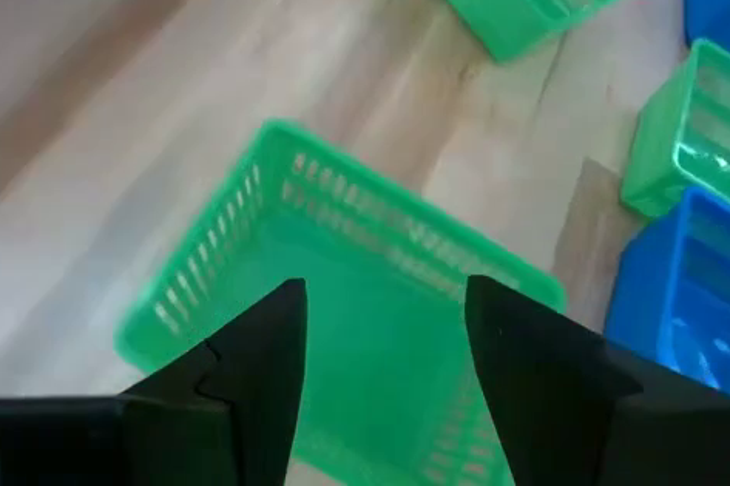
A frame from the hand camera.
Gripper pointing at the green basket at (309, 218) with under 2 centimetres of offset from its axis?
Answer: No.
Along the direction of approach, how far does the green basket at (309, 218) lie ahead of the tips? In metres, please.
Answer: 0.144 metres.
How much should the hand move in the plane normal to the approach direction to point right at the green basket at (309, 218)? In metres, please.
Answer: Left 0.026 metres, down 0.035 metres.
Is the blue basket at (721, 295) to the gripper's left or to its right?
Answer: Right.
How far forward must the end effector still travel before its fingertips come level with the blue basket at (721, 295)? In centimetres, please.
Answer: 17.8 centimetres.
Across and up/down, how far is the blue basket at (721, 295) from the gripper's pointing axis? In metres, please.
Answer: Right 0.229 metres, down 0.099 metres.
